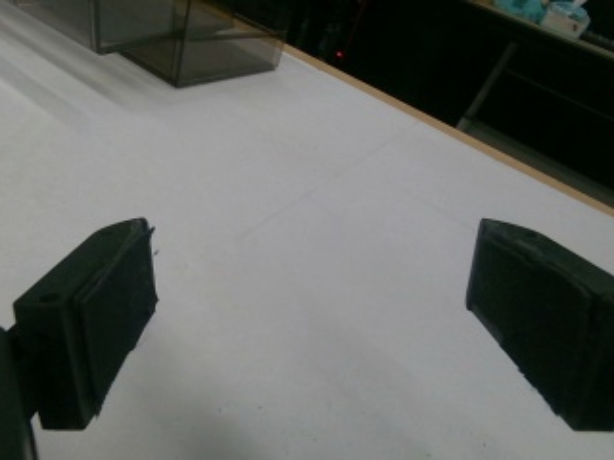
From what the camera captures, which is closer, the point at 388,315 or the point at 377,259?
the point at 388,315

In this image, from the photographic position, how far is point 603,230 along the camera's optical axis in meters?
0.346

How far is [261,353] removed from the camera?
0.153 meters

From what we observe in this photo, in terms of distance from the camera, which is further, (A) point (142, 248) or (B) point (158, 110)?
(B) point (158, 110)

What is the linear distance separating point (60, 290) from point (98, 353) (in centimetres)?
1.3

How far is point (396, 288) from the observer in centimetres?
20.7

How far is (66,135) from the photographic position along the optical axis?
0.213 meters

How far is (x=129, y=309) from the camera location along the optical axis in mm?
82

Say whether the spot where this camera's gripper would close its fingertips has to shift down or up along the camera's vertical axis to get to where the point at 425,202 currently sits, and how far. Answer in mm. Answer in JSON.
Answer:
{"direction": "up", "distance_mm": 25}

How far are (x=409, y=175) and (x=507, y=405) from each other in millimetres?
176

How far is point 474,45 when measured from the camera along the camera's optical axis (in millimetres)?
1458

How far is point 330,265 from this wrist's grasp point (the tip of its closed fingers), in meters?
0.092

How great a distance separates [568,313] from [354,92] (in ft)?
1.229

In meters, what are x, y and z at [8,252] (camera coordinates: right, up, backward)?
(-0.111, -0.008, -0.147)

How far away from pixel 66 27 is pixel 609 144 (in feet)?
5.261

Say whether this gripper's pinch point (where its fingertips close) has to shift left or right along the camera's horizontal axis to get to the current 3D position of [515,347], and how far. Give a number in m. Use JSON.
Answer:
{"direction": "right", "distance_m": 0.043}

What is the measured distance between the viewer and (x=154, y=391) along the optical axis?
12.8 centimetres

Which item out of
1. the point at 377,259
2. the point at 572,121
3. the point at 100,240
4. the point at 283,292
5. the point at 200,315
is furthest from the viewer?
the point at 572,121

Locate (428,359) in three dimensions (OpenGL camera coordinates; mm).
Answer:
(51, -54, -179)

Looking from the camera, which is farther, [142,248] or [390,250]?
[390,250]

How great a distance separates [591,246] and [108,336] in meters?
0.345

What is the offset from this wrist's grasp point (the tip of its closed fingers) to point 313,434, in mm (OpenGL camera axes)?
(1, -60, -24)

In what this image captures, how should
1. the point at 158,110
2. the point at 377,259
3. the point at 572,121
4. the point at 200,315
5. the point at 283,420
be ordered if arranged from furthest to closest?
1. the point at 572,121
2. the point at 158,110
3. the point at 377,259
4. the point at 200,315
5. the point at 283,420

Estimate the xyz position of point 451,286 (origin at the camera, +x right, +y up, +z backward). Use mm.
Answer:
(75, -30, -224)

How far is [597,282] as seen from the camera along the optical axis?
0.245 feet

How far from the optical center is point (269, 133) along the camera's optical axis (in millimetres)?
291
